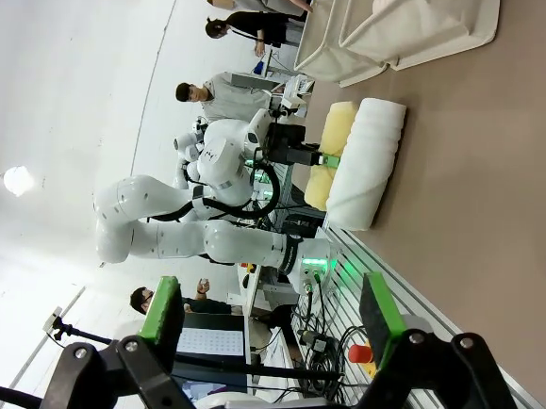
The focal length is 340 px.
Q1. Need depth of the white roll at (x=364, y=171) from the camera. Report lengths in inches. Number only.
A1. 20.1

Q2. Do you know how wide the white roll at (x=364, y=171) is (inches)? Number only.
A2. 3.2

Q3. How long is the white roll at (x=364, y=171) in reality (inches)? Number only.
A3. 8.4

